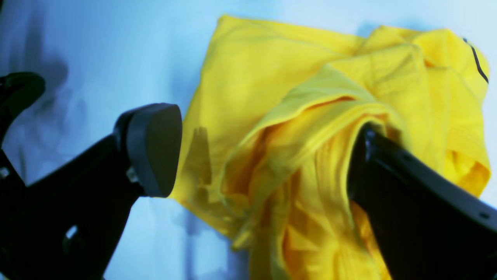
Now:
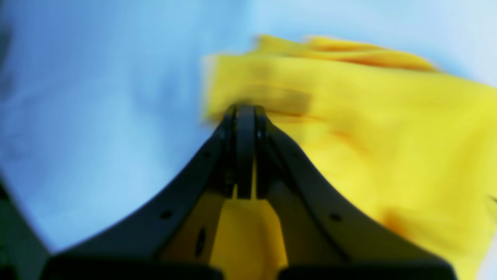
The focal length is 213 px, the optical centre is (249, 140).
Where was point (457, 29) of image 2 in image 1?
out of view
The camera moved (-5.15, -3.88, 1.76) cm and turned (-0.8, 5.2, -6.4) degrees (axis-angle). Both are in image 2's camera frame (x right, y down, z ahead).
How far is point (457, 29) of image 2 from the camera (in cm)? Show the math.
In image 1: out of view, so can't triangulate
Depth ≈ 16.4 cm
